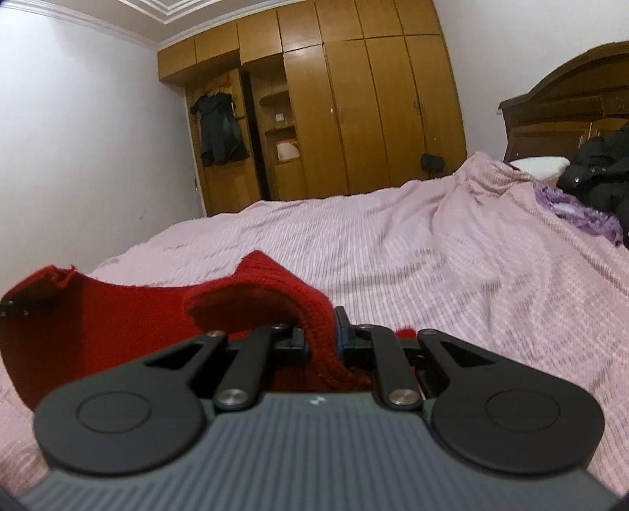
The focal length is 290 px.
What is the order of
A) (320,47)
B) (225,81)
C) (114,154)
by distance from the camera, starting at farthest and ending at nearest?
(225,81) → (320,47) → (114,154)

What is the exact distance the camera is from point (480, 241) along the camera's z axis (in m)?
0.540

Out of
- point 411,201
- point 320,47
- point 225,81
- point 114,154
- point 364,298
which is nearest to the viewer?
point 364,298

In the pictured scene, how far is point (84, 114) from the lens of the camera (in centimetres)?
164.3

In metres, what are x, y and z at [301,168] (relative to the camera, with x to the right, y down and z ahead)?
(-0.165, -0.728, 2.812)

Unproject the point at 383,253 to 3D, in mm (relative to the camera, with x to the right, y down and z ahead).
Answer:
(134, 21, 596)

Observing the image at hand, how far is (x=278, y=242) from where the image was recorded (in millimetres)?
841

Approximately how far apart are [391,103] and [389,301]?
254.2 centimetres

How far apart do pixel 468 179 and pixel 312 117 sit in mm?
1858

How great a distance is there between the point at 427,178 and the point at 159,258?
2433 millimetres

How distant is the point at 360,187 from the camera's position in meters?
2.708

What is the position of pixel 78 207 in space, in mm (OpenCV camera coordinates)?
(-1807, -267, 1653)

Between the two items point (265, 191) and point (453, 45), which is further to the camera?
point (265, 191)

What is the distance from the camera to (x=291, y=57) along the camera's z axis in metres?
2.437

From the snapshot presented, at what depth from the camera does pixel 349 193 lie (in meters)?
2.736

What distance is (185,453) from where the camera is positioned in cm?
3.7

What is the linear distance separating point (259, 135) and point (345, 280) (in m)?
3.099

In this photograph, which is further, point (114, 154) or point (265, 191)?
point (265, 191)

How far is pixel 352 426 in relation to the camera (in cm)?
4.8

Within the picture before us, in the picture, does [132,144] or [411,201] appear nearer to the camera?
[411,201]

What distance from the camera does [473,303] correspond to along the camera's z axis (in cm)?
34.0

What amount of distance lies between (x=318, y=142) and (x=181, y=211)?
1704 mm

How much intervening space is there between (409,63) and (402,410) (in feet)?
9.823
